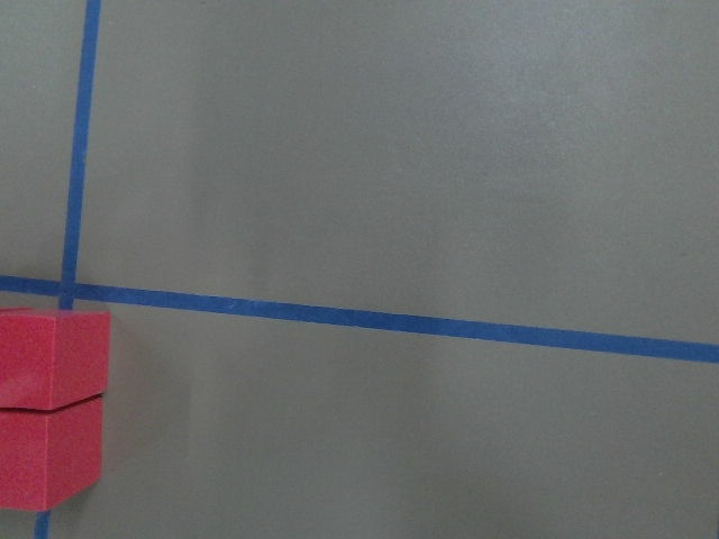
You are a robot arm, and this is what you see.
**Camera-to-spot at pixel (148, 434) range? Answer in a sentence.**
From the viewpoint of this photo, the spot at pixel (148, 434) is 31.9cm away.

**How far is the spot at pixel (296, 404) from me, looking through this camera? Answer in a sentence.**
The z-distance from the camera to the spot at pixel (296, 404) is 30.7cm.

**So how far away from us is the spot at pixel (434, 246) in this picture? Answer in a sentence.**
The camera is separated from the spot at pixel (434, 246) by 30.0cm.

**how far away is the spot at pixel (81, 346) from the camera in this shot
Answer in a sentence.**
Judging by eye, the spot at pixel (81, 346) is 30.3cm from the camera.

**From where this photo was taken, how far away is the spot at pixel (9, 477)? Answer in a sentence.**
The camera is separated from the spot at pixel (9, 477) by 27.5cm.

**What's the depth to the spot at pixel (274, 445)? Answer in a sentence.**
The z-distance from the camera to the spot at pixel (274, 445) is 30.8cm.

**Tell me the distance from the viewpoint to the spot at pixel (675, 29). Answer in a sentence.**
From the lens, the spot at pixel (675, 29) is about 28.6cm away.

